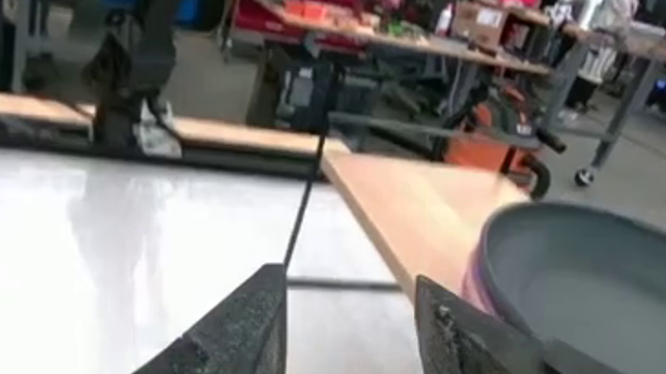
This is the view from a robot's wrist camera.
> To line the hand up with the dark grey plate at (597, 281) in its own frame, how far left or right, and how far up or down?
Right by 18.0 centimeters and down by 12.7 centimeters.
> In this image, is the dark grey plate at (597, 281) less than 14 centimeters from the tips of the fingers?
No.
